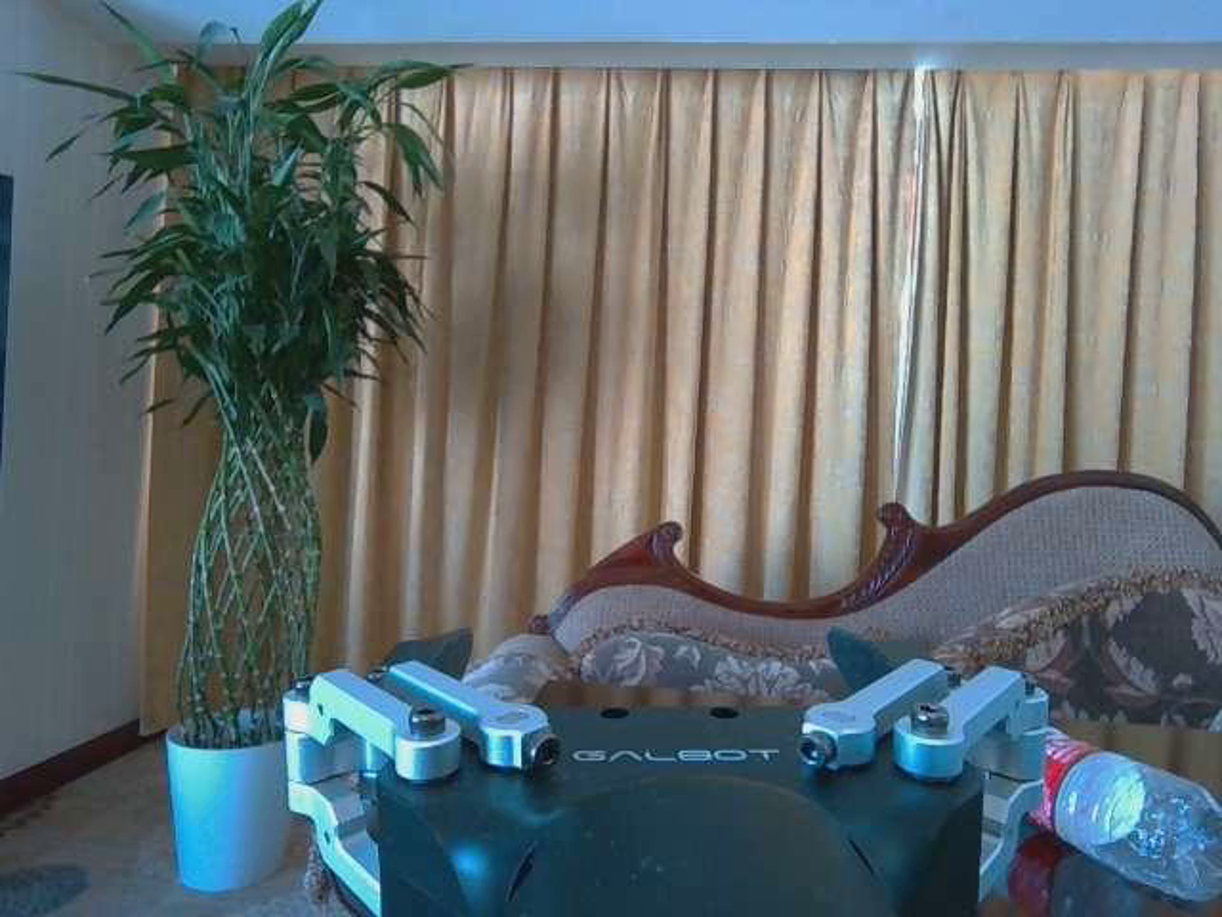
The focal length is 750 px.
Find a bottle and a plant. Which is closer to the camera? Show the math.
Bottle: pixel (1135, 816), depth ≈ 40.7 cm
Plant: pixel (277, 295), depth ≈ 176.1 cm
Depths: 40.7 < 176.1
Closer: bottle
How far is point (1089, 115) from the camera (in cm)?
239.1
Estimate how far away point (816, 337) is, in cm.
242.4
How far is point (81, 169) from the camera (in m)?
2.23
